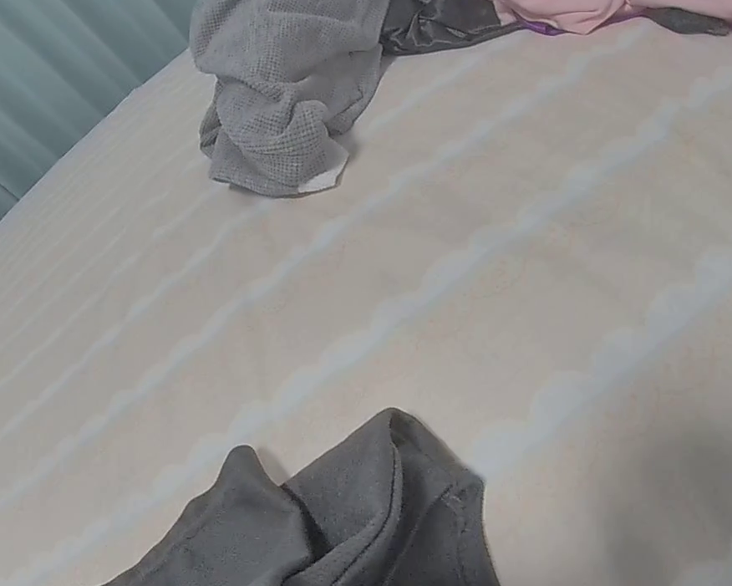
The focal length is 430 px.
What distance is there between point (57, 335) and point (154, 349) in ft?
0.54

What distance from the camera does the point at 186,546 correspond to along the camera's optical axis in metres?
0.14

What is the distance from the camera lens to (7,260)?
0.63 metres

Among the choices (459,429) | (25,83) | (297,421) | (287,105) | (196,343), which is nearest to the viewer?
(459,429)

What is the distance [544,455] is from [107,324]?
0.31 m

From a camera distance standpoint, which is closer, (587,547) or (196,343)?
(587,547)

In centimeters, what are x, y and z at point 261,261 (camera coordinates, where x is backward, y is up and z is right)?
(-26.5, 2.1, -6.3)

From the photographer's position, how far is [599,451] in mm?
134

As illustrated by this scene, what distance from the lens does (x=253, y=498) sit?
5.69 inches

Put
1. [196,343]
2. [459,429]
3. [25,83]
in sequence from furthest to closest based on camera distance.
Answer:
[25,83] > [196,343] > [459,429]

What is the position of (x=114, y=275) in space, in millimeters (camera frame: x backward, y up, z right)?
(-348, 24, -221)

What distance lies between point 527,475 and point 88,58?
4.967ft

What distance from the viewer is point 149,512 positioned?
0.577 feet

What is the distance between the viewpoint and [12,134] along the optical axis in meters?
1.10

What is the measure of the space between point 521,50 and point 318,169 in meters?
0.18

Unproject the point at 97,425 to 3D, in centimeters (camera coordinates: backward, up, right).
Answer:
(-23.2, -8.1, -17.0)

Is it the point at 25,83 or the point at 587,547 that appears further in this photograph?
the point at 25,83

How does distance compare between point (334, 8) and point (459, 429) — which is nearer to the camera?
point (459, 429)

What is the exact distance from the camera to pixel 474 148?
0.26 meters

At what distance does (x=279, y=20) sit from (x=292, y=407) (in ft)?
0.88

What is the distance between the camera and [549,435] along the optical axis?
0.470 feet

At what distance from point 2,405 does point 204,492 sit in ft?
1.00

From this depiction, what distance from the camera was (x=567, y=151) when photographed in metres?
0.23
